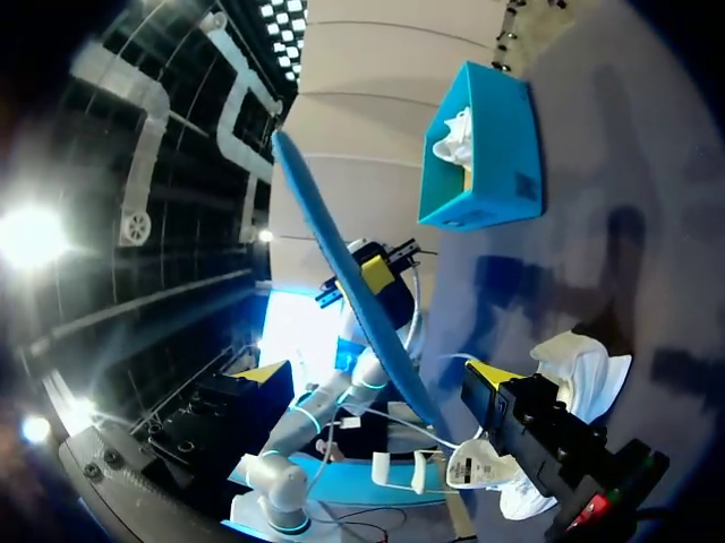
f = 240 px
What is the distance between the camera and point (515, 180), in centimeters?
Depth: 31.1 centimeters.
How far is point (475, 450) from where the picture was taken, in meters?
Depth: 0.201 meters.
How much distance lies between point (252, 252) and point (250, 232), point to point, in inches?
Roughly 19.5 inches in a straight line.
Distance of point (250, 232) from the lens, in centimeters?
495.0 centimeters from the camera.
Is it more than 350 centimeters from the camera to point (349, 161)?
nope
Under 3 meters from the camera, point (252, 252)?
nope
